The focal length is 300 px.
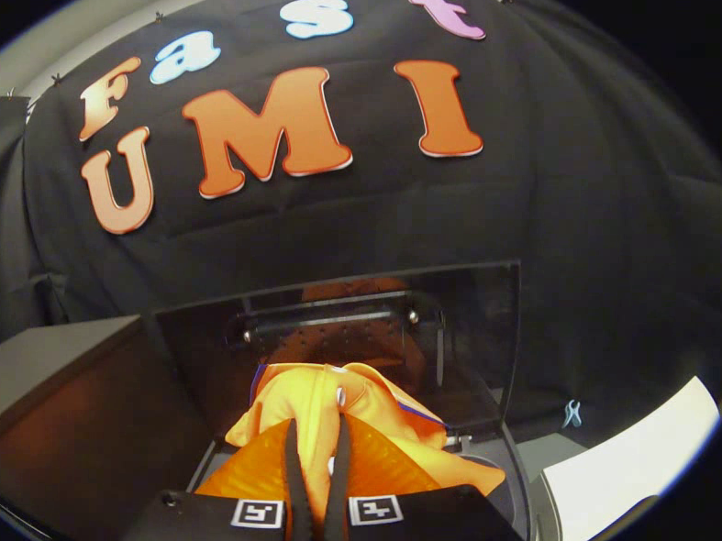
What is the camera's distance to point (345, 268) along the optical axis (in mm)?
706

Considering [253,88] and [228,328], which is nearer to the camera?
[228,328]

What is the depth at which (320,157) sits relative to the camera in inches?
24.62

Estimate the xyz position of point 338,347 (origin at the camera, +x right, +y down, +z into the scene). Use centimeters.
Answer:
(-2.3, 9.5, 30.9)

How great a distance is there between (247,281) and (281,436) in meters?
0.663

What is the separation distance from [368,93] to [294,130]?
20.6 cm

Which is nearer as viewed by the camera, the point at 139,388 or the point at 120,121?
the point at 139,388

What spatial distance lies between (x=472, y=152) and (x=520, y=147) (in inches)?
6.22

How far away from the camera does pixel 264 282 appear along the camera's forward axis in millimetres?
716

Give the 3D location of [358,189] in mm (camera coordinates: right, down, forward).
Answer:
(-2, -212, 651)

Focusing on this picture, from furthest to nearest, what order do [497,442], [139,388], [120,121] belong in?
[120,121] → [497,442] → [139,388]

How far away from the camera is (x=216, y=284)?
2.350 ft

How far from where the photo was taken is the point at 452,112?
0.597 meters

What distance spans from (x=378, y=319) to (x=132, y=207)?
31.14 inches

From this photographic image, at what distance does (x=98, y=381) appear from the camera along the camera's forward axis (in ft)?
0.665

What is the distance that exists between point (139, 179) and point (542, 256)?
114.2 cm

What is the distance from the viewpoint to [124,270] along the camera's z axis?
0.702m

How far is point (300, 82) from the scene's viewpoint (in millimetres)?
562

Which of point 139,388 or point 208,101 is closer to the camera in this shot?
point 139,388

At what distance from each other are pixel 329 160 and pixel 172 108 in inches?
19.27

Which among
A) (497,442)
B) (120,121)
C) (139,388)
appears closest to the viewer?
(139,388)

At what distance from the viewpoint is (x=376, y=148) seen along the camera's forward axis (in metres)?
0.622

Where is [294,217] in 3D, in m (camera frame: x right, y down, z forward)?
(-0.153, -0.143, 0.668)
